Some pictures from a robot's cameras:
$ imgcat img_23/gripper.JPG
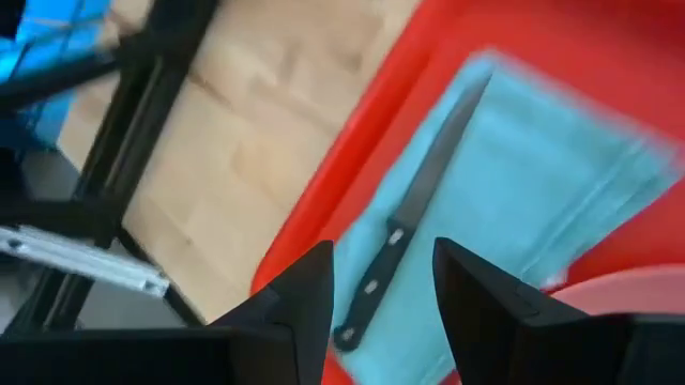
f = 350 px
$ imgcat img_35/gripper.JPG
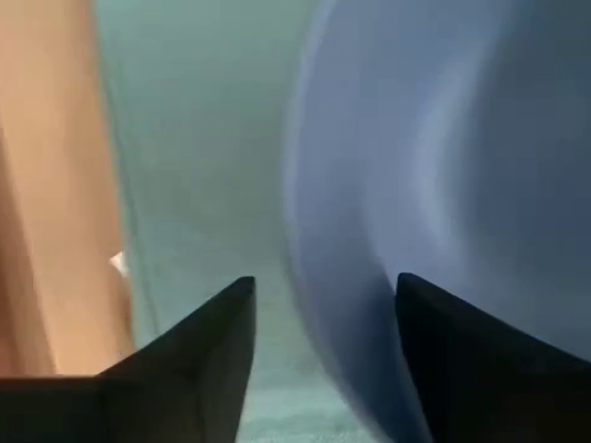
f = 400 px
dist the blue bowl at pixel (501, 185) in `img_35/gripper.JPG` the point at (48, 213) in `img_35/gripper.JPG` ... 170 mm
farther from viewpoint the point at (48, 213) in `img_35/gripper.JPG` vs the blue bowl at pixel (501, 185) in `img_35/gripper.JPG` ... the point at (48, 213) in `img_35/gripper.JPG`
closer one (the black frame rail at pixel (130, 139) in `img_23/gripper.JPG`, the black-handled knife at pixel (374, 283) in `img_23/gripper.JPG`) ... the black-handled knife
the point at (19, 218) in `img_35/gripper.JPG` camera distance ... 163 mm
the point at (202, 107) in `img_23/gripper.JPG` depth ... 341 mm
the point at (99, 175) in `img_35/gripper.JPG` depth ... 155 mm
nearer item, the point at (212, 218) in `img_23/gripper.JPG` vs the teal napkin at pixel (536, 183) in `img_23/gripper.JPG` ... the teal napkin at pixel (536, 183) in `img_23/gripper.JPG`
